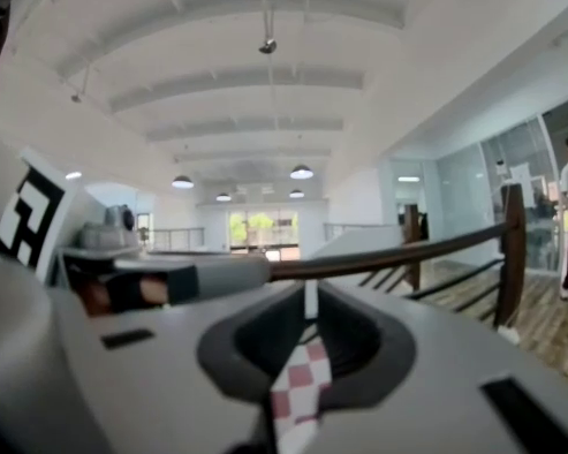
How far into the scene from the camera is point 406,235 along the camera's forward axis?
203.0cm

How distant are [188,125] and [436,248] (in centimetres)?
552.1

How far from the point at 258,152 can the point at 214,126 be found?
5.476 ft

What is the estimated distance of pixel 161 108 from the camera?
122.61 inches

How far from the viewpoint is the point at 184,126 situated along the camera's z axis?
4.021 metres

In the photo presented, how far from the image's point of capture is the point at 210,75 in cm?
237.3

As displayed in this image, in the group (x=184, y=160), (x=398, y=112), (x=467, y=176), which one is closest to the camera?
(x=398, y=112)

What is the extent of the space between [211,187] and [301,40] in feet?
20.346

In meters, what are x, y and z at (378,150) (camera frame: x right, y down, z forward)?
(1.556, -1.250, 2.419)

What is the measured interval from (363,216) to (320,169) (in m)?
3.104

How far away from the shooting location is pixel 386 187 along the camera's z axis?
2943 mm

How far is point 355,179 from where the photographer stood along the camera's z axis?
399.3cm

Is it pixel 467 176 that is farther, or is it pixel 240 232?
pixel 240 232

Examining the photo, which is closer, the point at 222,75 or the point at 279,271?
the point at 279,271

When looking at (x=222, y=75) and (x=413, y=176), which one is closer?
(x=222, y=75)

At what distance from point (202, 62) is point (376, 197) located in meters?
4.075

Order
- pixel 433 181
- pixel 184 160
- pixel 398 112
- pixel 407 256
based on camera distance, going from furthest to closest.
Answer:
pixel 184 160 > pixel 433 181 > pixel 398 112 > pixel 407 256

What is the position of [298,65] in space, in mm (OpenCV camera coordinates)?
(165, -2695, 2160)

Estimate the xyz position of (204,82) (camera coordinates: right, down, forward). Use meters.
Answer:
(-1.609, -2.622, 2.500)

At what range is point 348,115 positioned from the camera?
3492mm

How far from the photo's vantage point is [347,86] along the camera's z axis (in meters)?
2.396

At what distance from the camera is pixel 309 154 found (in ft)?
17.327

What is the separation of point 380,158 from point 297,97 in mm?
2141
